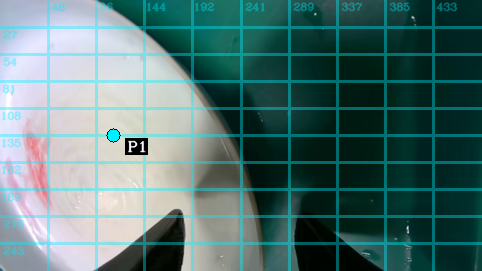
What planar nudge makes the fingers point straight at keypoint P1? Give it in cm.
Left: 5.9 cm / up: 2.3 cm.
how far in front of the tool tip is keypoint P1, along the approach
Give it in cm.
About 3.2 cm.
